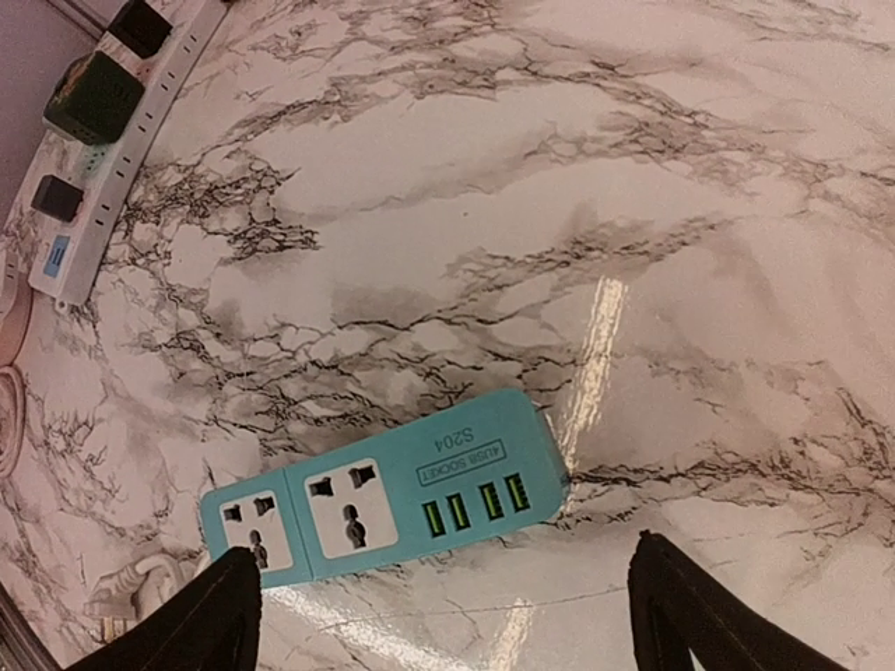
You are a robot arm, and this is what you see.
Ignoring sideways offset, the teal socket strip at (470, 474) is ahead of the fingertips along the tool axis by 6.3cm.
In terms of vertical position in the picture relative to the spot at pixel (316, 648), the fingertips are further up.
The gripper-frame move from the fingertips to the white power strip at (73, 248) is 27.7cm to the left, 1.7cm up and 23.2cm forward.
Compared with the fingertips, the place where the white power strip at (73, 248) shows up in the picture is higher.
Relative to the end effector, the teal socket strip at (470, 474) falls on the right.
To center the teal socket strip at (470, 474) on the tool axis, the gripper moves 1.1cm to the right and 2.8cm down.
